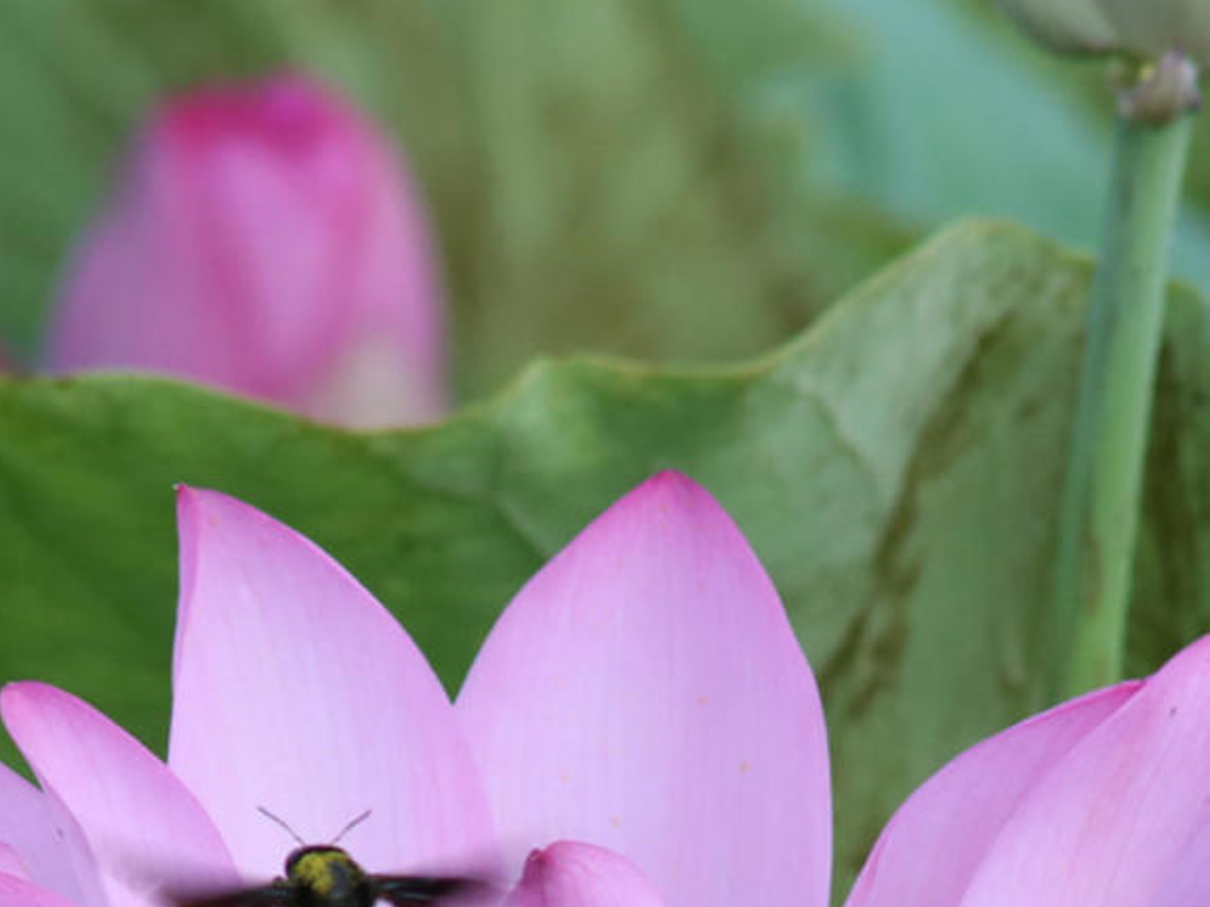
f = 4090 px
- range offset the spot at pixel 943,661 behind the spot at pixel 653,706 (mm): 138
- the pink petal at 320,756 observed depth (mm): 635
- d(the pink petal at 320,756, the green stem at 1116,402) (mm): 150
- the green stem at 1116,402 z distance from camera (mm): 677
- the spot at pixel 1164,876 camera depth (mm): 562
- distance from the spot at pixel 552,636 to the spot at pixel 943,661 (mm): 157
